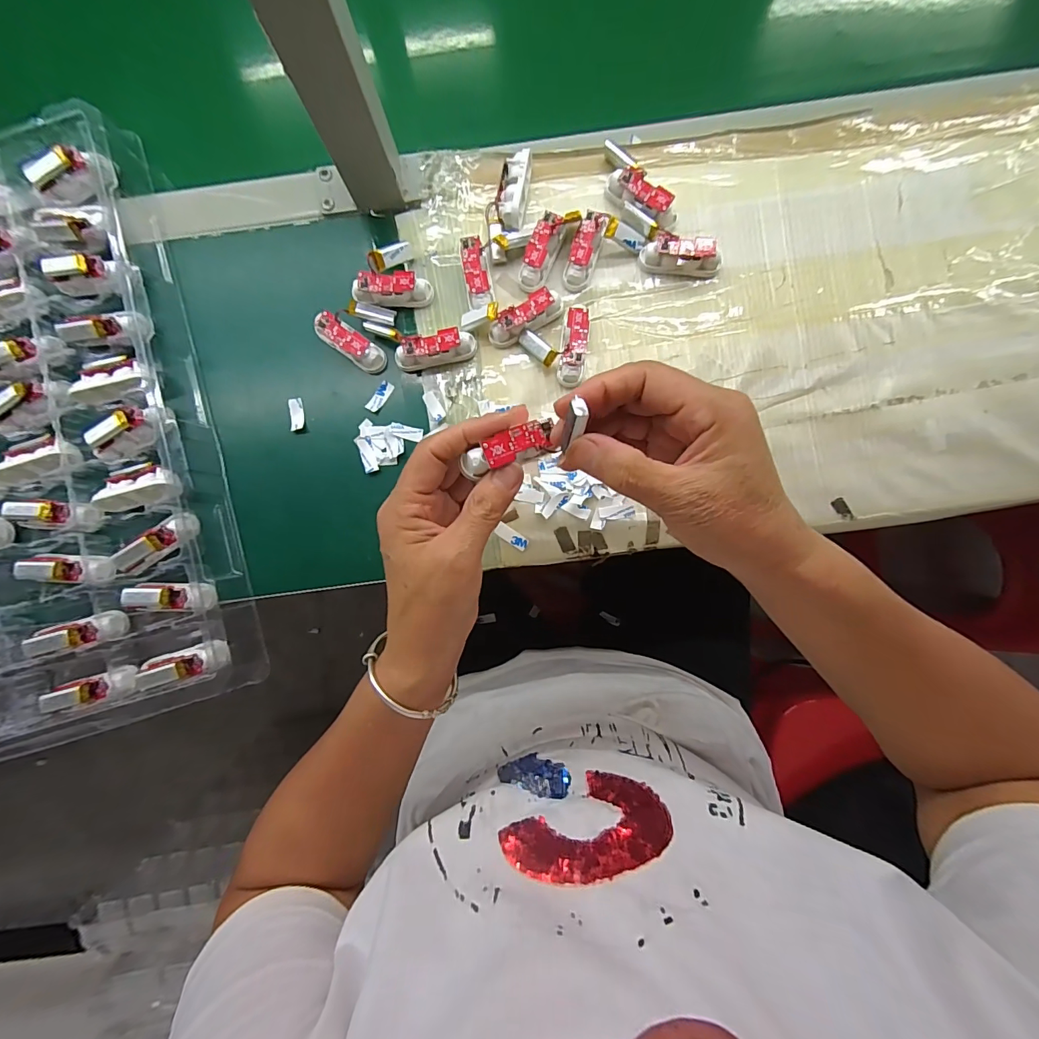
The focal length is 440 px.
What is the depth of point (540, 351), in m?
0.336
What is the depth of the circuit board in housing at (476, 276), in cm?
34.1
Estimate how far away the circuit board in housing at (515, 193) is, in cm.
34.2
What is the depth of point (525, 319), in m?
0.329
